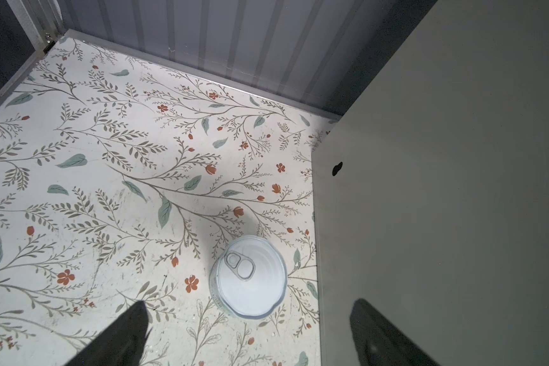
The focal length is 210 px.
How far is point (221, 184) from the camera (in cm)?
31.6
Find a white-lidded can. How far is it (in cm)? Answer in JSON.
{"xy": [248, 278], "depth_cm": 21.1}
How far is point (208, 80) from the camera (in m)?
0.402
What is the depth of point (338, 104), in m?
0.479
